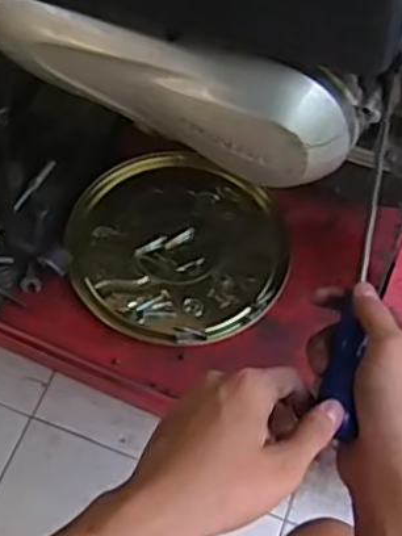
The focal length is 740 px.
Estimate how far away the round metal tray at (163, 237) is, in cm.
88.4
